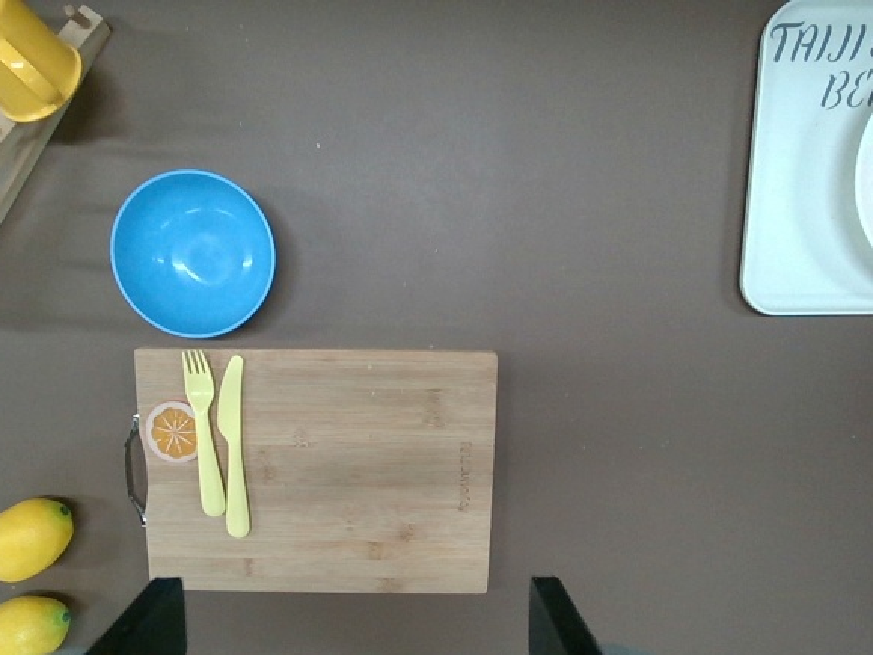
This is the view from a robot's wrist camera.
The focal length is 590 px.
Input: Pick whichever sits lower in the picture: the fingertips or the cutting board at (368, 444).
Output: the fingertips
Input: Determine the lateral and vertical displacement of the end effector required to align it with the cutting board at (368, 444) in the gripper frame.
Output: left by 1.5 cm / down by 4.0 cm
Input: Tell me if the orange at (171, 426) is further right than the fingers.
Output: no
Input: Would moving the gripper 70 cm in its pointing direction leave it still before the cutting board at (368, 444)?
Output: no
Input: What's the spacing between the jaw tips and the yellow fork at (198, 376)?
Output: 40.0 cm
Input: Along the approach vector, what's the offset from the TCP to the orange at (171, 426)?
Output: 36.7 cm
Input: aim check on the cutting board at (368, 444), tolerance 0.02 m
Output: no
